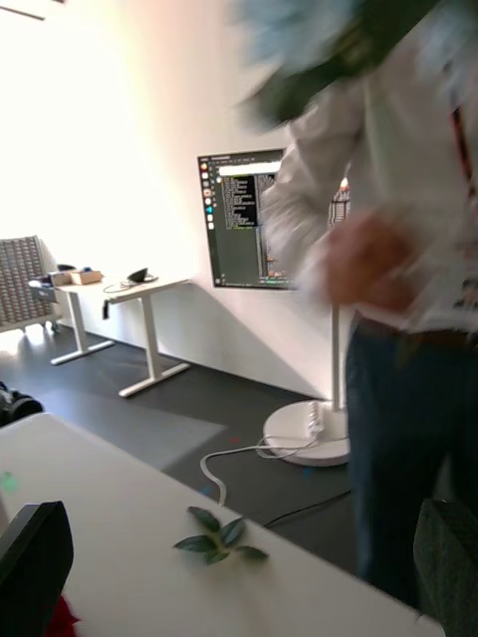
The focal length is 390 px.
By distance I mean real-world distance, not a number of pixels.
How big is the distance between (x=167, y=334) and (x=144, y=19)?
2.15m

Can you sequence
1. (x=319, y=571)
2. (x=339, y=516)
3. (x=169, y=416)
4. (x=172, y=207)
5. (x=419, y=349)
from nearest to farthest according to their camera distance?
(x=319, y=571) < (x=419, y=349) < (x=339, y=516) < (x=169, y=416) < (x=172, y=207)

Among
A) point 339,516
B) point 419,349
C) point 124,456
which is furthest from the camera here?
point 339,516

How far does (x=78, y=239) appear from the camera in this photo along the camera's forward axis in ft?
12.04

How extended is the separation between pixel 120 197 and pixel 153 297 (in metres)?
0.83

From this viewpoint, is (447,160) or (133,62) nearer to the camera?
(447,160)

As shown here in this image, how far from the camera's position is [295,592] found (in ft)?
1.54

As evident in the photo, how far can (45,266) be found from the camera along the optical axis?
168.50 inches

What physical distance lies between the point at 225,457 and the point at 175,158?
1.90 meters

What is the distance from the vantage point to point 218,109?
225.6 centimetres

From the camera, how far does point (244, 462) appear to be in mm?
1909

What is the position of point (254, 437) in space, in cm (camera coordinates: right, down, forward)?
(10.9, 63.2, 210.2)

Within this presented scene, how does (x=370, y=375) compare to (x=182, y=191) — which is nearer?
(x=370, y=375)

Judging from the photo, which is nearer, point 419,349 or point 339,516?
point 419,349

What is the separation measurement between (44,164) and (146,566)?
13.215ft

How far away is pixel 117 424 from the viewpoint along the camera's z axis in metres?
2.36

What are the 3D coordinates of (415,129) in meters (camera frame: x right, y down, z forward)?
(0.252, -0.264, 0.539)

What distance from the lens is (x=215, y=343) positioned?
9.318 ft

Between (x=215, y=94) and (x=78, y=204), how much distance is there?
183.4 centimetres

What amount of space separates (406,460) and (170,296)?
2.46m

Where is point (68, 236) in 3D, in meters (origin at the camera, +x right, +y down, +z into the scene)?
(-1.609, -0.811, 3.781)

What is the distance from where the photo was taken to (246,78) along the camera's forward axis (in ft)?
6.82

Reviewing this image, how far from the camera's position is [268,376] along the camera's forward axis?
260.2 cm
